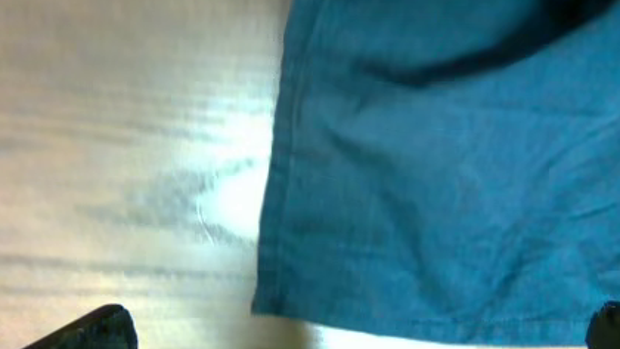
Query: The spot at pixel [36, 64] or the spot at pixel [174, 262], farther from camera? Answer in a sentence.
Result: Between the spot at pixel [36, 64] and the spot at pixel [174, 262], the greater distance from the camera belongs to the spot at pixel [174, 262].
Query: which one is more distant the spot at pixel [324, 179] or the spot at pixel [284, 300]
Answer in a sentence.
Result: Of the spot at pixel [324, 179] and the spot at pixel [284, 300], the more distant from the viewpoint is the spot at pixel [284, 300].
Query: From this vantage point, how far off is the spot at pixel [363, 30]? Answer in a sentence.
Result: The spot at pixel [363, 30] lies at roughly 20.4 cm from the camera.
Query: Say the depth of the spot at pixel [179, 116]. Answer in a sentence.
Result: From where the picture was taken, the spot at pixel [179, 116] is about 24.5 cm away.
